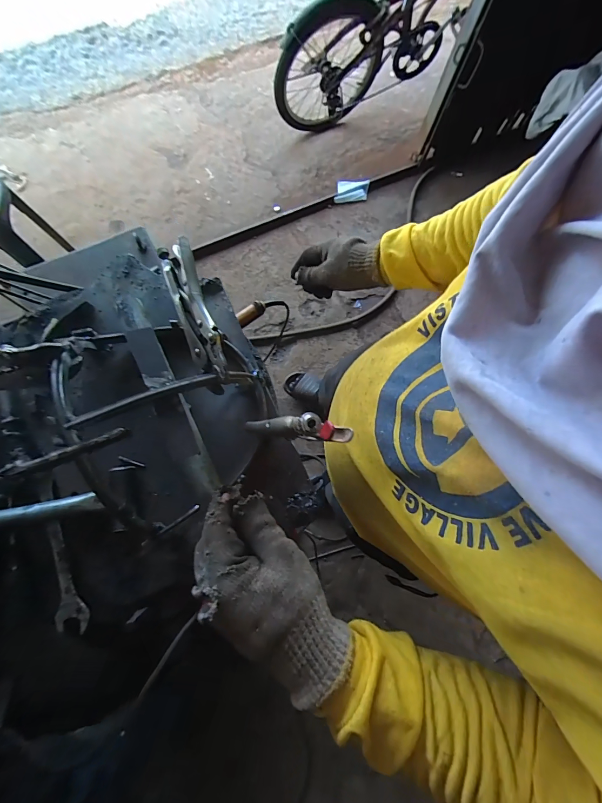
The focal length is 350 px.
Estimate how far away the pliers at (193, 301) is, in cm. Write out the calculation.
Edge pixels: (174, 243), (222, 379)
Physical size parallel to the image plane ≈ 15.3 cm
Size in pixels = sqrt((222 - 174)^2 + (379 - 243)^2) = 144 px
Distance from the camera = focal length * physical size / size in pixels = 350 * 15.3 / 144 = 37.2 cm
